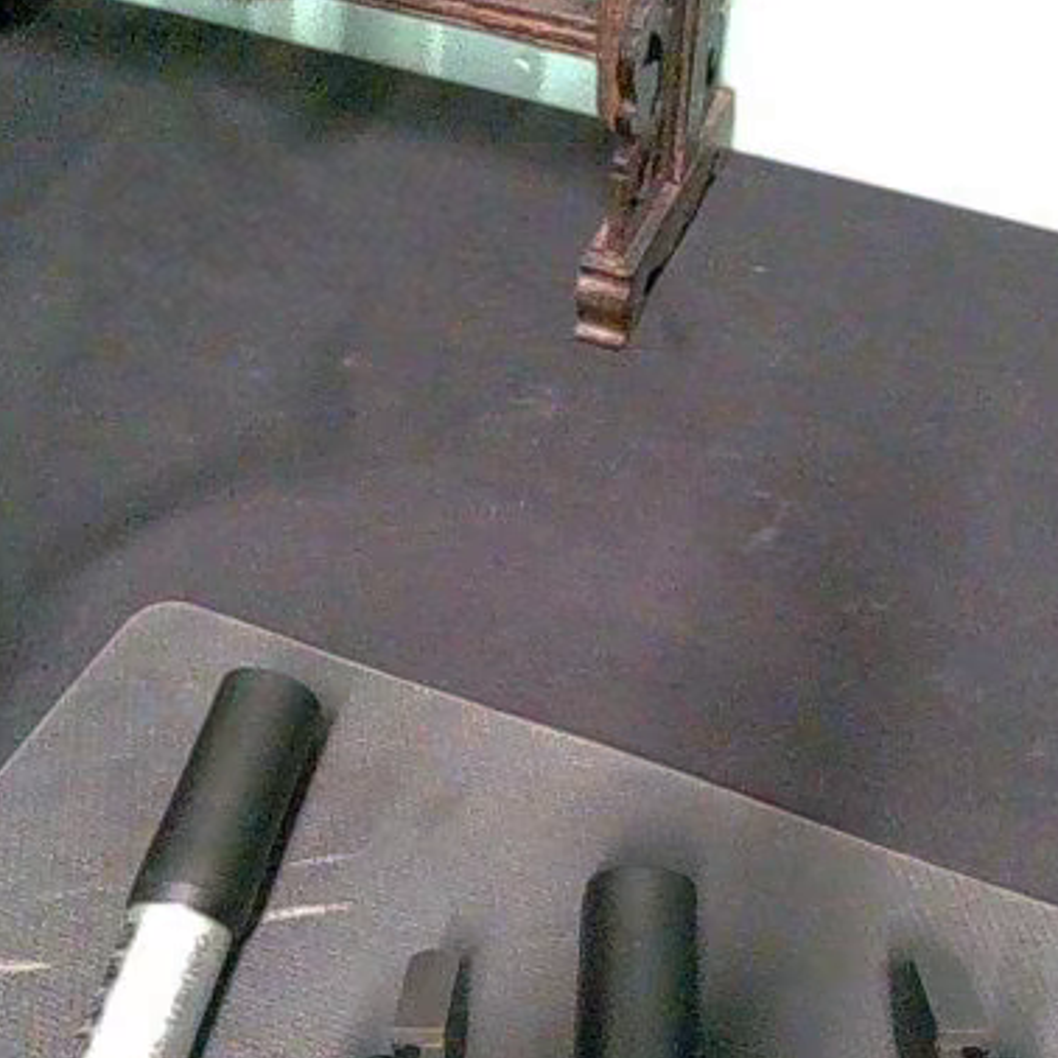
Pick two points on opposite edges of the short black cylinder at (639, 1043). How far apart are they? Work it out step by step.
Physical span ≈ 1.8 cm
Edges: (574, 1041), (694, 1045)
Apparent span = √((694 - 574)² + (1045 - 1041)²) = 120 px
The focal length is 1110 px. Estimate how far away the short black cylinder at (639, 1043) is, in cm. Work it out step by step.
Distance = focal length · physical span / apparent span = 1110 · 1.8 / 120 = 16.6 cm
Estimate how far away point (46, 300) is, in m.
0.29
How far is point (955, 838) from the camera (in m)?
0.21
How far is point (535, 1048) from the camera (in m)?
0.18
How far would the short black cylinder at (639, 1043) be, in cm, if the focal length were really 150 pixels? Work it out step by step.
Distance = focal length · physical span / apparent span = 150 · 1.8 / 120 = 2.2 cm
